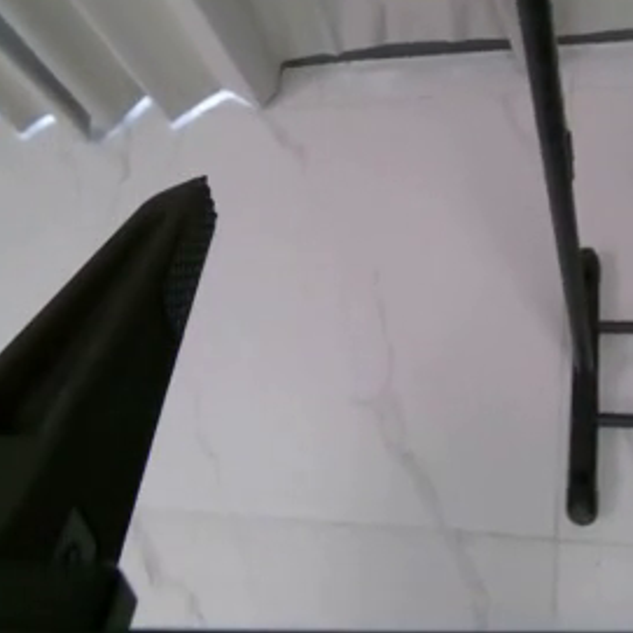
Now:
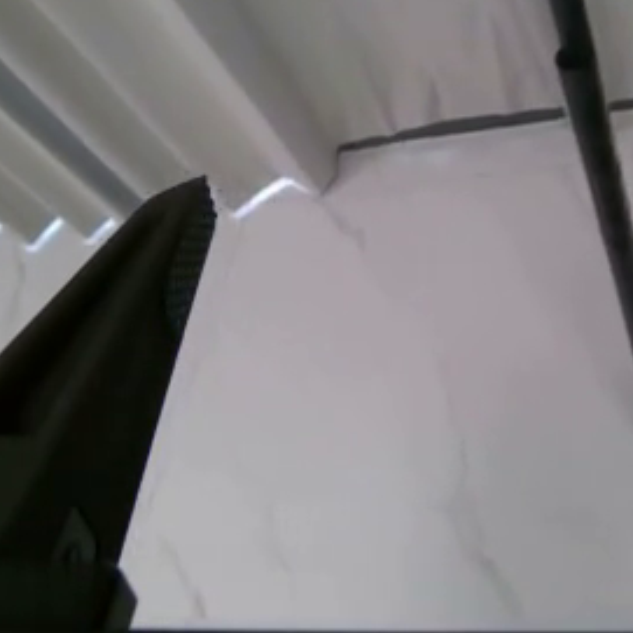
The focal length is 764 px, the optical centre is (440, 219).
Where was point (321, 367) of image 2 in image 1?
[256, 273]
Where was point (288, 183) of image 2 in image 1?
[229, 96]
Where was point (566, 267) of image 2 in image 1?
[500, 190]
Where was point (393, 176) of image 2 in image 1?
[338, 95]
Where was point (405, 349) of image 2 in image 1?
[340, 259]
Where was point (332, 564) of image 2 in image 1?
[259, 454]
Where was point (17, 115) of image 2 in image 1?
out of view
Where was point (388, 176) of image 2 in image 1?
[333, 95]
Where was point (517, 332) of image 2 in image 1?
[450, 248]
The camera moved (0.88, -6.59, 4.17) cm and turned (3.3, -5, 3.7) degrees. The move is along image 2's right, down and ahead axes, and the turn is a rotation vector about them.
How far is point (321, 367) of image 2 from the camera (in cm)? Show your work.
Same point in image 1: (256, 273)
Lens distortion: small
Without the rotation = (256, 273) rotated by (-3.3, 5, -3.7) degrees = (330, 326)
Parallax in y = 326 − 367 = -41 px
Pixels from centre = 326 − 219 = 107 px
Depth = (focal length × move down − pixels from centre × move ahead) ÷ parallax = (764 × (-6.59) − 107 × 4.17) ÷ (-41) = (-5034.76 − 446.19) ÷ (-41) = -5480.95 ÷ (-41) = 133.7 cm
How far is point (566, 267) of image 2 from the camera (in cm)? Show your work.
Same point in image 1: (500, 190)
Lens distortion: small
Without the rotation = (500, 190) rotated by (-3.3, 5, -3.7) degrees = (567, 228)
Parallax in y = 228 − 267 = -39 px
Pixels from centre = 228 − 219 = 9 px
Depth = (focal length × move down − pixels from centre × move ahead) ÷ parallax = (764 × (-6.59) − 9 × 4.17) ÷ (-39) = (-5034.76 − 37.53) ÷ (-39) = -5072.29 ÷ (-39) = 130.1 cm
